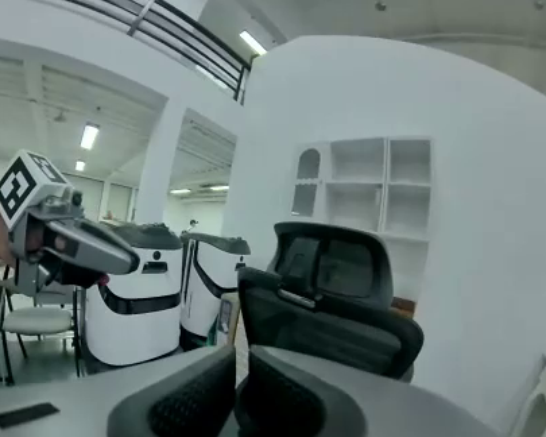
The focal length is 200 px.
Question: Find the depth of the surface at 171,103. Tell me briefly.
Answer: Roughly 5.9 feet.

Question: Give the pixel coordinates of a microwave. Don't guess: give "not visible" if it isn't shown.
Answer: not visible

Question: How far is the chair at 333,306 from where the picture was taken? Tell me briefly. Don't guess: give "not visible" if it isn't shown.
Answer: 1.3 feet, roughly.

